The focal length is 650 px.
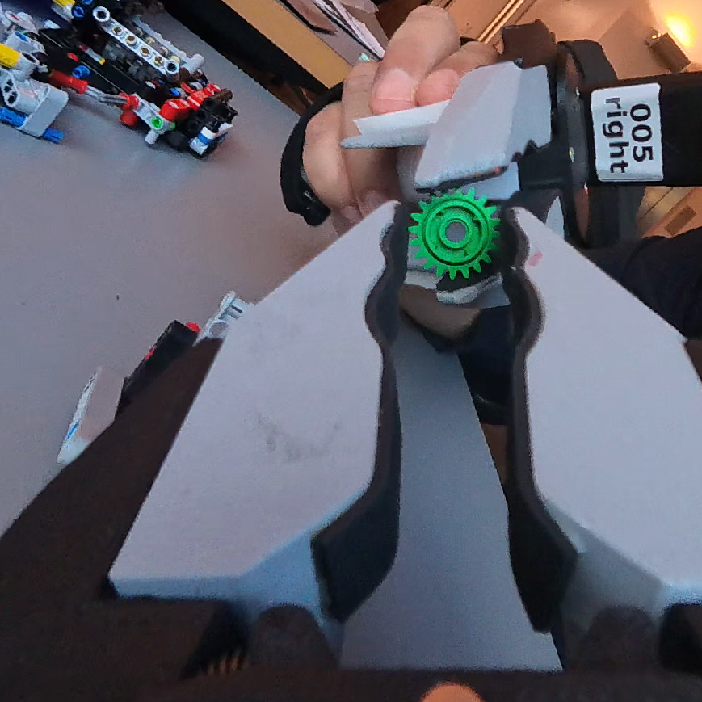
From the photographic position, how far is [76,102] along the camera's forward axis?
13.08 inches

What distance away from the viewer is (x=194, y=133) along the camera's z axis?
14.39 inches

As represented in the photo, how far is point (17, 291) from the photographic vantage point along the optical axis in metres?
0.22

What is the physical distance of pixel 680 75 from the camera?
0.23 metres

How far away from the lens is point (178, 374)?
0.310 ft

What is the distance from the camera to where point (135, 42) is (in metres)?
0.35

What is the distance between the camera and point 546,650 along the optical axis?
265 millimetres

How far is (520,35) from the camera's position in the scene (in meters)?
0.19
